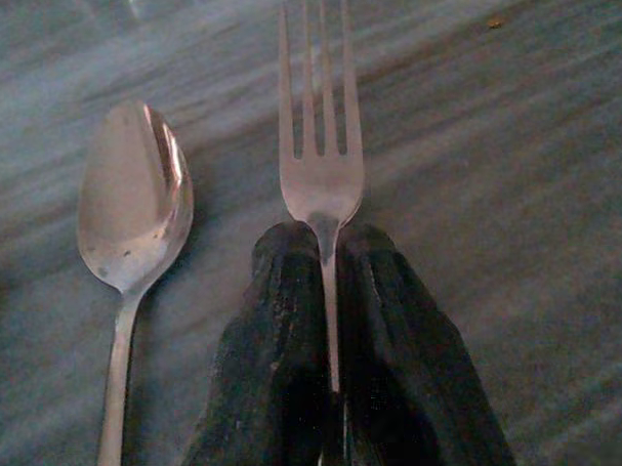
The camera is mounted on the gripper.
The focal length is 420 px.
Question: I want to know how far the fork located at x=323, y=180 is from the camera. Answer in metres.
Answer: The depth is 0.117 metres.

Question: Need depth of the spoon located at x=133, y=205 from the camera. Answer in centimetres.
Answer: About 12.2 centimetres.

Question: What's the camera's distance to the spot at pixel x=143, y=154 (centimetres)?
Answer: Roughly 13.4 centimetres.

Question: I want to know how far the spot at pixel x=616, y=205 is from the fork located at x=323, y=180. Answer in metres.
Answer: That's roughly 0.077 metres.

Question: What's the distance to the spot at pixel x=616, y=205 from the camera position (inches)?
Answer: Its depth is about 4.3 inches.

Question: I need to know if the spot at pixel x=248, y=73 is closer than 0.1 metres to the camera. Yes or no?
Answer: no

